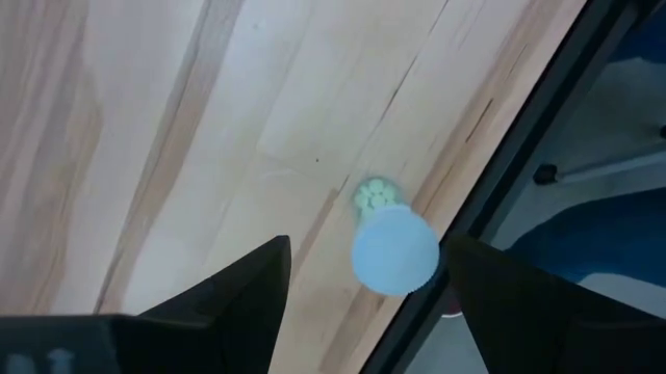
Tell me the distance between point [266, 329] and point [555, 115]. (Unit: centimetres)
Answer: Around 15.1 centimeters.
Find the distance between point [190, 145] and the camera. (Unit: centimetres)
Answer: Around 15.9 centimeters.
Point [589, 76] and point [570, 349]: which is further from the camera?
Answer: Point [589, 76].
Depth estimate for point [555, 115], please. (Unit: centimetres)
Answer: Around 15.1 centimeters.
